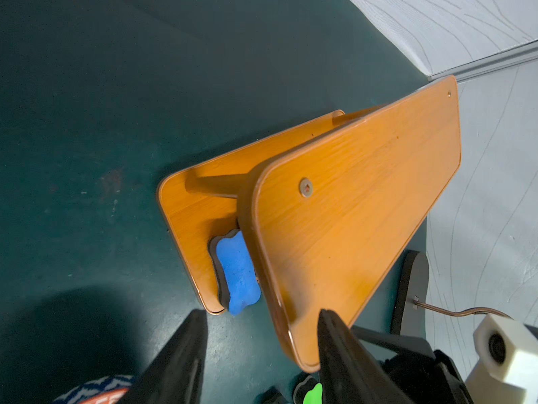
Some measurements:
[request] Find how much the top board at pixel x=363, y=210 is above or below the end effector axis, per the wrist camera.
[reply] 19 mm up.
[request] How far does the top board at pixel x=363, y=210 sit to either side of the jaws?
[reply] 60 mm right.
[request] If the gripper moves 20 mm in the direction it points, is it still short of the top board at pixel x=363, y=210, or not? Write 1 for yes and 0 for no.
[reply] 1
